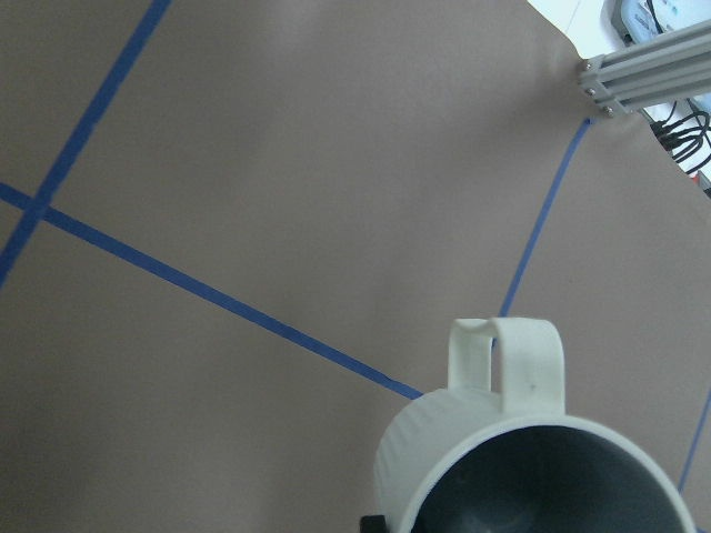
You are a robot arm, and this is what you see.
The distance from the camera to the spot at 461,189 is 0.496 m.
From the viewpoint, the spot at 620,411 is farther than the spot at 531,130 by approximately 0.089 m.
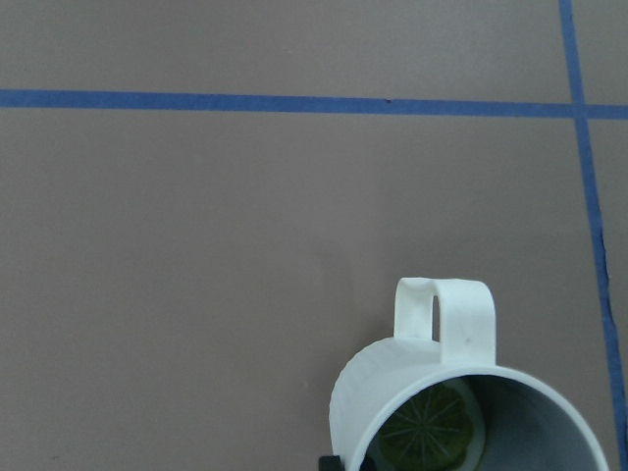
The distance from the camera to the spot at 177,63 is 0.260 m.
